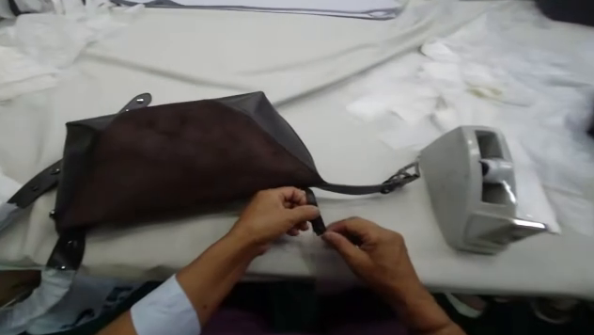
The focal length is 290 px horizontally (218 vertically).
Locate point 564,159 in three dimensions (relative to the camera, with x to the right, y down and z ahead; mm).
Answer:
(456, -25, 620)

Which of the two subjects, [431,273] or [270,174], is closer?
[270,174]

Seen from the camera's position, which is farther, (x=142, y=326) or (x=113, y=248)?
(x=113, y=248)

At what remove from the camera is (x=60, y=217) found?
32.7 cm

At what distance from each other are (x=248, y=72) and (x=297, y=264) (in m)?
0.511

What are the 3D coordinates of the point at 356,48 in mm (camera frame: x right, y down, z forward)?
(143, -394, 735)

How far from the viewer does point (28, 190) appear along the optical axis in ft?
1.211

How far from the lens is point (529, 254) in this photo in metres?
0.486

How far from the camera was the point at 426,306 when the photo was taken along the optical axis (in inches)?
12.85

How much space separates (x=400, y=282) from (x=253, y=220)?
6.34 inches

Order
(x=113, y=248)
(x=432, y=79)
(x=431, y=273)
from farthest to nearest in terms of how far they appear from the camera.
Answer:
(x=432, y=79) > (x=431, y=273) > (x=113, y=248)

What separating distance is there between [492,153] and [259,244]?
380 mm

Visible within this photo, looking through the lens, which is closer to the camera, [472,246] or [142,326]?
[142,326]

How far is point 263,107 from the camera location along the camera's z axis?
0.405 meters

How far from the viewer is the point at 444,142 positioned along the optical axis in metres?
0.538

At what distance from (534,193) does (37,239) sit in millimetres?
740

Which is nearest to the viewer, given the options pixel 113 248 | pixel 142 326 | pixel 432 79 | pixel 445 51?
pixel 142 326

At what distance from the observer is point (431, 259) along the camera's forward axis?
46.5 cm

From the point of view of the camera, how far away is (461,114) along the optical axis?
0.640 meters

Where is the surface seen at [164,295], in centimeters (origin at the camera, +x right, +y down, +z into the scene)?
(-12.8, 16.2, 28.0)

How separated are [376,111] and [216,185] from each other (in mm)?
400

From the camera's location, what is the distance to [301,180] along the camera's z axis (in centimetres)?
40.9

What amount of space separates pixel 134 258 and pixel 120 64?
546 mm
